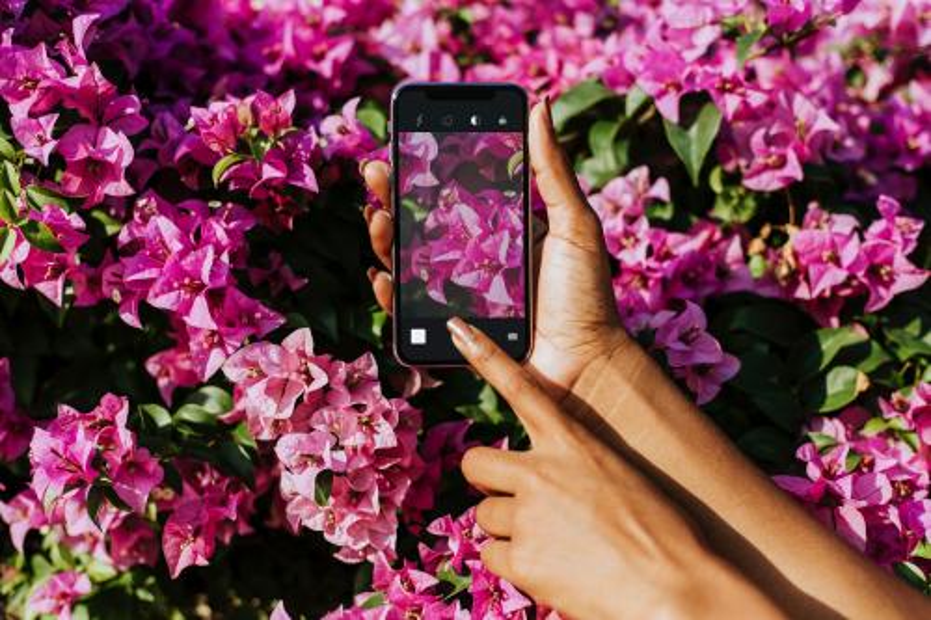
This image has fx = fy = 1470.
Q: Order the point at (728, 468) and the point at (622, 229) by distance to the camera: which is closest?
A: the point at (728, 468)
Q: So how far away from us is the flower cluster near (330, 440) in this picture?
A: about 773mm
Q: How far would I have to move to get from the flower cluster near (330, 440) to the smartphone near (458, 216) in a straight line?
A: about 140mm
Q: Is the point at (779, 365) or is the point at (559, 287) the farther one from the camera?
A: the point at (779, 365)
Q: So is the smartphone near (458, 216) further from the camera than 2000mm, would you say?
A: no
